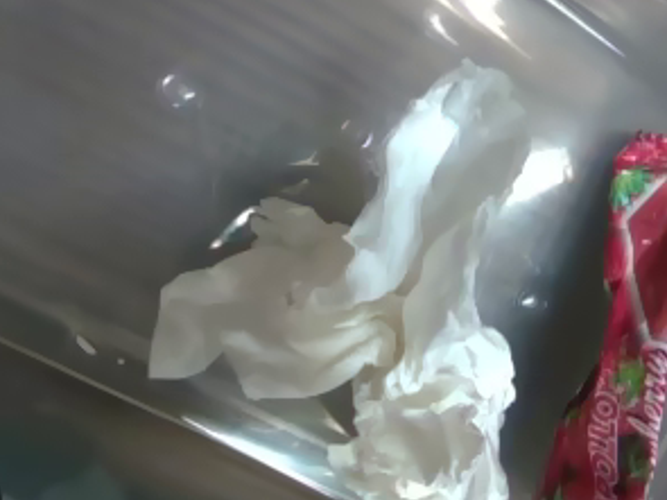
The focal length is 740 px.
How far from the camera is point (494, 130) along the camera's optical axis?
0.156 metres

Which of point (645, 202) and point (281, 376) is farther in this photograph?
point (645, 202)

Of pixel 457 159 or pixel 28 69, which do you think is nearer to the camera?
pixel 457 159

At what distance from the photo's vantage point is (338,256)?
6.90 inches

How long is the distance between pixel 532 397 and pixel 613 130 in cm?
9.0

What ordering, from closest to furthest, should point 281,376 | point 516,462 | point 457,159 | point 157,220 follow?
1. point 457,159
2. point 281,376
3. point 157,220
4. point 516,462

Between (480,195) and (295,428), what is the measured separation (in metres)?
0.104

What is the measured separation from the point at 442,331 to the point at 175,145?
0.093 metres

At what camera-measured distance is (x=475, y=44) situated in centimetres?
22.0

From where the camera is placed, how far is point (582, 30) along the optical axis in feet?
0.738

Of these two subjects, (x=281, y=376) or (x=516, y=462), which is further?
(x=516, y=462)

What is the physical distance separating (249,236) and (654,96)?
0.137 metres

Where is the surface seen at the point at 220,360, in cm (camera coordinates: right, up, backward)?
(-3.3, -3.2, -21.8)

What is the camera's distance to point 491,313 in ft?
0.762

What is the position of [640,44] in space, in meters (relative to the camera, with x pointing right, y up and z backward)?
(0.098, 0.066, -0.229)

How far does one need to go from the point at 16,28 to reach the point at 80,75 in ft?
0.066

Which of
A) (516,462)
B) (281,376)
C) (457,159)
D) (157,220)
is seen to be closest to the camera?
(457,159)

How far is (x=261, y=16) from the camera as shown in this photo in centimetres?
20.8

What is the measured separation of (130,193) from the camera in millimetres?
209

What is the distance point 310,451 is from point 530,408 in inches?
2.85

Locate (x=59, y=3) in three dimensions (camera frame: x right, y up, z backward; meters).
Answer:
(-0.074, 0.067, -0.198)

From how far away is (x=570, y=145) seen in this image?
0.752 feet

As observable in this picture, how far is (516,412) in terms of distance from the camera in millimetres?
238
